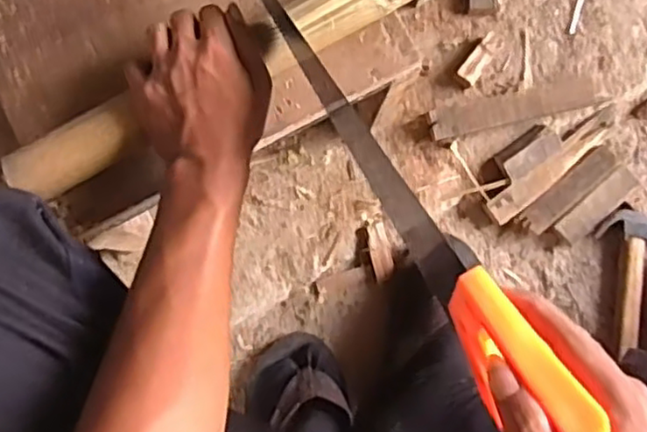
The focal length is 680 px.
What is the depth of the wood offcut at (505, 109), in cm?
75.2
